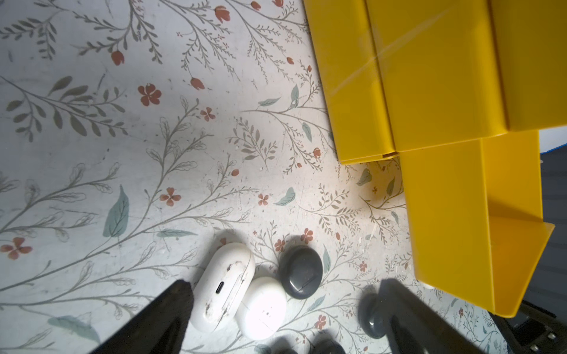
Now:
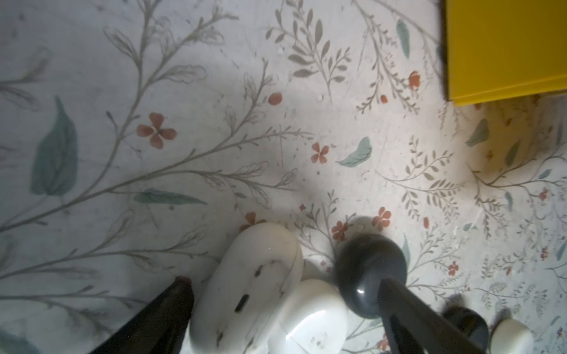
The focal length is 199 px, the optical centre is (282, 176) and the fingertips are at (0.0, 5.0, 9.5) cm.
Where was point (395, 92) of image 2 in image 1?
[306, 160]
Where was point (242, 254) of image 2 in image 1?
[218, 262]
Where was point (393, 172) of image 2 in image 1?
[311, 206]
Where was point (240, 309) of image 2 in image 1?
[218, 291]
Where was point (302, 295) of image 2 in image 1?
[256, 284]
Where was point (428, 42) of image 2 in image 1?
[322, 131]
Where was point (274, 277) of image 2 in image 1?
[238, 271]
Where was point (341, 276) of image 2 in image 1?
[282, 274]
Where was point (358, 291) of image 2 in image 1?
[291, 281]
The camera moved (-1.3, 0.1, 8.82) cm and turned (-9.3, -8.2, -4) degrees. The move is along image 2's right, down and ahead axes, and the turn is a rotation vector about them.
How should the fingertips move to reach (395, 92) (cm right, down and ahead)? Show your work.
Match in image 1: (306, 160)
Lens distortion: small
With the camera's turn undone = (306, 160) rotated by (9.3, 8.2, 4) degrees = (339, 129)
Parallax in x = 339 - 395 = -56 px
Pixels from centre = 339 - 282 = 57 px
Depth = (focal length × move right - pixels from centre × move ahead) / parallax = (199 × (-1.3) - 57 × 8.82) / (-56) = (-258.7 - 502.74) / (-56) = -761.44 / (-56) = 13.6 cm
Right of the camera ≈ 7.7 cm
Down from the camera ≈ -5.4 cm
Offset = (right, down, depth) - fingertips = (7.7, -5.4, 13.6) - (0.0, 5.0, 9.5) = (7.7, -10.4, 4.1) cm
Between the fingers? no
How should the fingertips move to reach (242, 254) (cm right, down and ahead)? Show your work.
Match in image 1: (218, 262)
Lens distortion: small, but non-square pixels can throw off triangulation
Depth by eye ≈ 8.8 cm
Right of the camera ≈ -1.8 cm
Down from the camera ≈ 3.2 cm
Offset = (right, down, depth) - fingertips = (-1.8, 3.2, 8.8) - (0.0, 5.0, 9.5) = (-1.8, -1.8, -0.7) cm
Between the fingers? no
